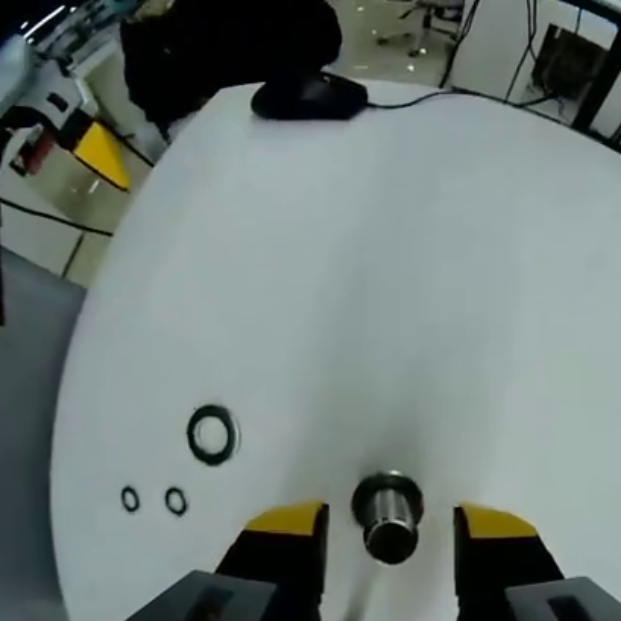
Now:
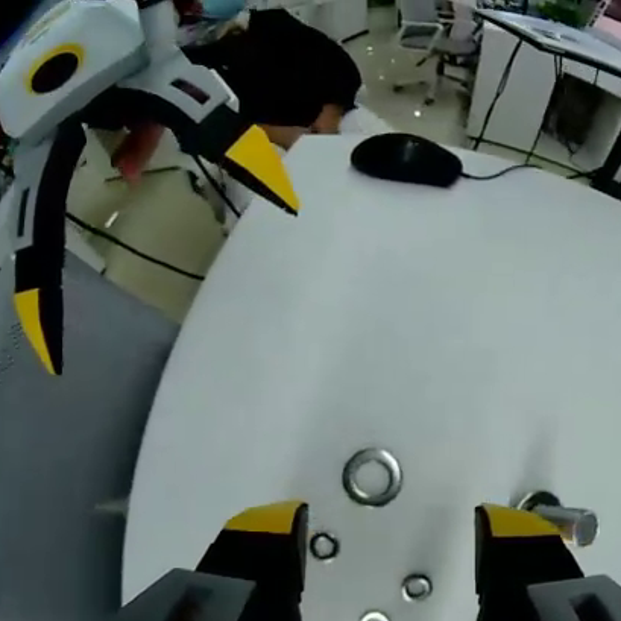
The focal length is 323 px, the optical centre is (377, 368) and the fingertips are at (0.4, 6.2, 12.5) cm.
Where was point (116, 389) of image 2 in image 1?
[40, 358]
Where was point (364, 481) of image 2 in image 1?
[208, 440]
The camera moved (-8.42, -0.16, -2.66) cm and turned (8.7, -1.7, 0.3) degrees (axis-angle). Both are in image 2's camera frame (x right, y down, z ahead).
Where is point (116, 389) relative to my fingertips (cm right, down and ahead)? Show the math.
In image 1: (40, 358)
Lens distortion: too large to triangulate
Estimated depth ~ 18.8 cm
Right of the camera ~ -20.2 cm
Down from the camera ~ 1.6 cm
Offset = (right, down, depth) - fingertips = (-20.2, 1.6, 18.8) - (0.4, 6.2, 12.5) = (-20.6, -4.6, 6.3) cm
If I closed now, would that point be between the fingertips? no
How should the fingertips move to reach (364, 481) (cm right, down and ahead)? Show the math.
In image 1: (208, 440)
Lens distortion: too large to triangulate
Estimated depth ~ 18.4 cm
Right of the camera ~ -0.8 cm
Down from the camera ~ 6.8 cm
Offset = (right, down, depth) - fingertips = (-0.8, 6.8, 18.4) - (0.4, 6.2, 12.5) = (-1.2, 0.6, 5.9) cm
If I closed now, would that point be between the fingertips? no
